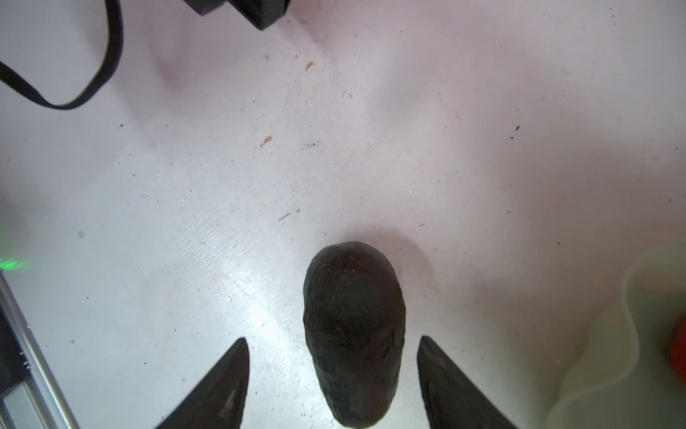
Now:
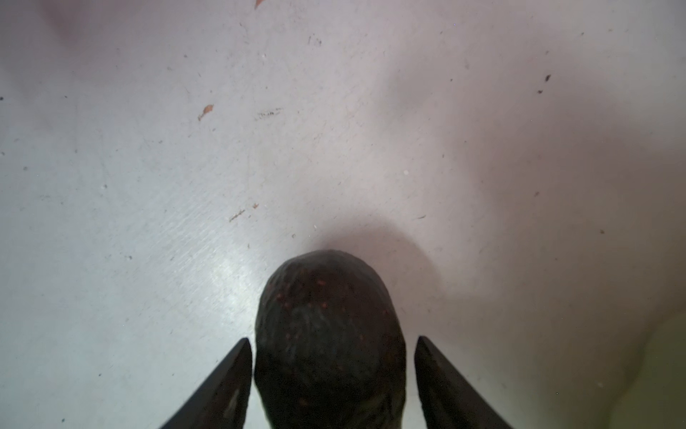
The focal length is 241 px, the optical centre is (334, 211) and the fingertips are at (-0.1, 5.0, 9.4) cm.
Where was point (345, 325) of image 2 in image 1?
[366, 283]
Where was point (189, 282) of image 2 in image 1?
[247, 263]
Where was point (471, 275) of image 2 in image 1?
[457, 271]
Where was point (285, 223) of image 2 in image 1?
[320, 224]
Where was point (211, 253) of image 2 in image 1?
[264, 243]
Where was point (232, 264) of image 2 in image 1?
[279, 252]
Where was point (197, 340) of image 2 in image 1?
[249, 308]
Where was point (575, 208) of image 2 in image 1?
[538, 224]
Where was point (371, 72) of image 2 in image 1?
[387, 118]
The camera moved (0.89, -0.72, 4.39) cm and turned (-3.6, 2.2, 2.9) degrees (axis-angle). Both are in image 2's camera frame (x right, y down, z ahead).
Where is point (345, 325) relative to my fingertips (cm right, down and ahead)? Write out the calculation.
Match in image 1: (366, 283)
Lens distortion: small
With the camera's turn undone = (366, 283) rotated by (3.6, -2.2, -2.9) degrees = (359, 265)
Disparity in y = 265 − 325 = -60 px
Pixels from centre = 265 − 211 = 54 px
Depth = (focal length × move down − pixels from centre × move ahead) ÷ disparity = (241 × (-0.72) − 54 × 4.39) ÷ (-60) = (-173.52 − 237.06) ÷ (-60) = -410.58 ÷ (-60) = 6.8 cm
Right of the camera ≈ 0.3 cm
Down from the camera ≈ 3.0 cm
From the fingertips = (right, down, depth) − fingertips = (0.3, 3.0, 6.8) − (-0.1, 5.0, 9.4) = (0.4, -2.0, -2.6) cm
Between the fingers? no
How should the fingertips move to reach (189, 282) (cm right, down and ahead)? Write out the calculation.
Match in image 1: (247, 263)
Lens distortion: small
With the camera's turn undone = (247, 263) rotated by (3.6, -2.2, -2.9) degrees = (240, 253)
Disparity in x = 240 − 189 = 51 px
Pixels from centre = 240 − 334 = -94 px
Depth = (focal length × move right − pixels from centre × move ahead) ÷ disparity = (241 × 0.89 − (-94) × 4.39) ÷ 51 = (214.49 − (-412.66)) ÷ 51 = 627.15 ÷ 51 = 12.3 cm
Right of the camera ≈ -7.4 cm
Down from the camera ≈ 3.4 cm
From the fingertips = (right, down, depth) − fingertips = (-7.4, 3.4, 12.3) − (-0.1, 5.0, 9.4) = (-7.3, -1.6, 2.9) cm
Between the fingers? no
